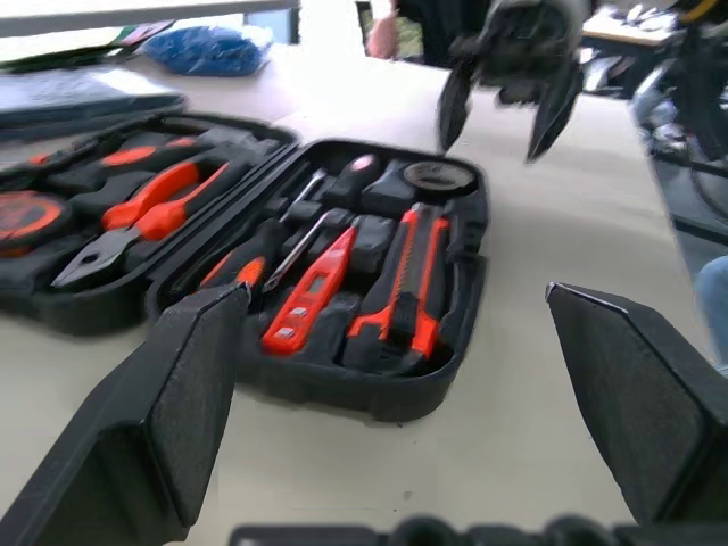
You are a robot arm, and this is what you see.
Query: Nearer to camera: the point at (403,407), or the point at (48,129)?
Result: The point at (403,407).
Query: Kindly provide the distance between the point at (403,407) and the point at (370,166). Give it in mm.
Result: 213 millimeters.
Query: I need to know which is nearer the camera, the point at (192,303) or the point at (391,179).
Result: The point at (192,303).
Query: Who's closer to the camera, the point at (370,166) or the point at (46,179)?
Result: The point at (46,179).
Query: So how far away from us is the point at (347,163) in this picture in mm?
Result: 361 millimeters.
Query: Determine the distance from the point at (48,129) to the point at (192,303). Give it in mm.
Result: 431 millimeters.
Query: distance the point at (391,179) and the point at (347,163)
Give it in mm.
Result: 49 millimeters.
